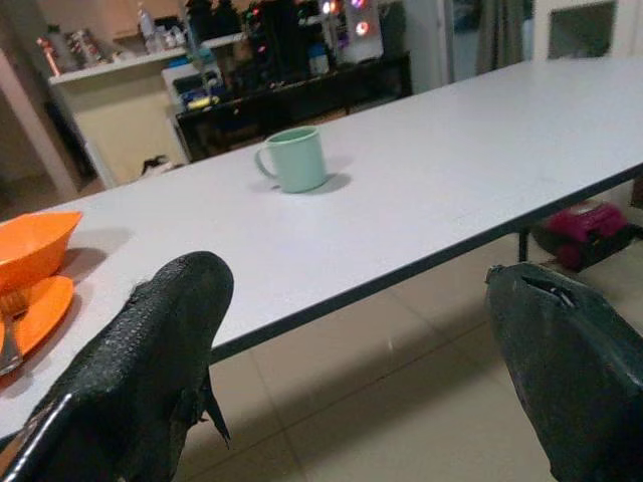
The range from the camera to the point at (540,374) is 7.8 cm.
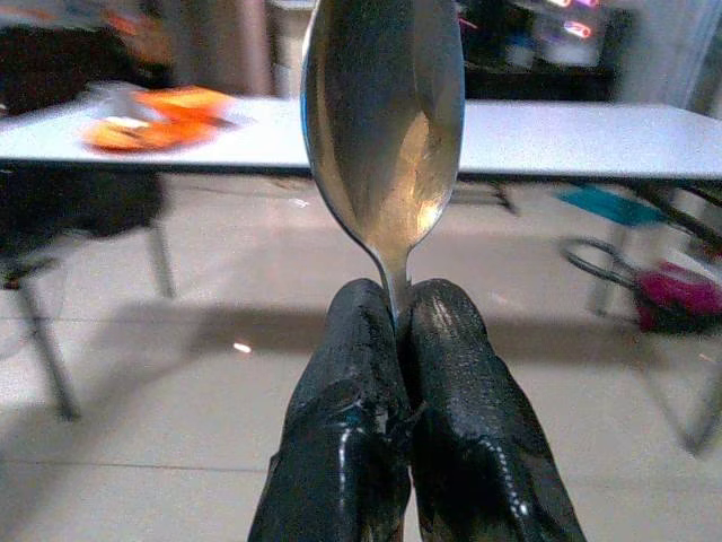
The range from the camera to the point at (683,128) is 99.3 cm.
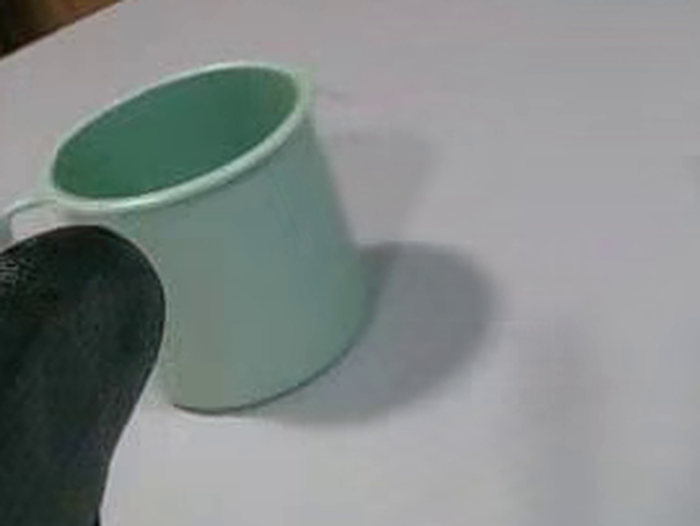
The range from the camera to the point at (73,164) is 31.9 cm.
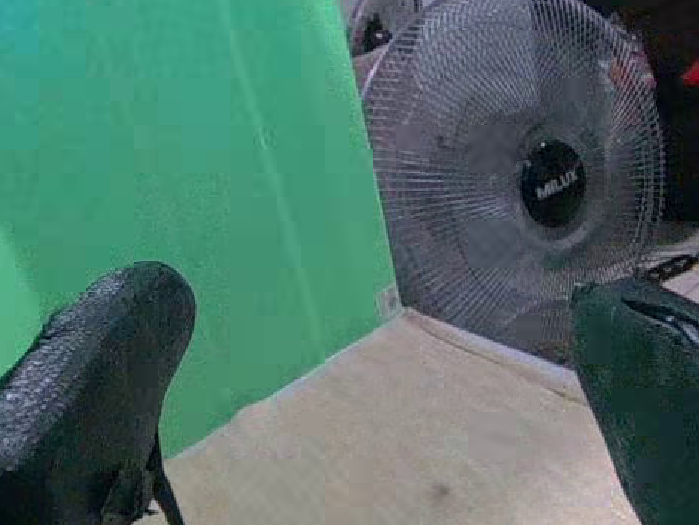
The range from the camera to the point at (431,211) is 64.3 cm.
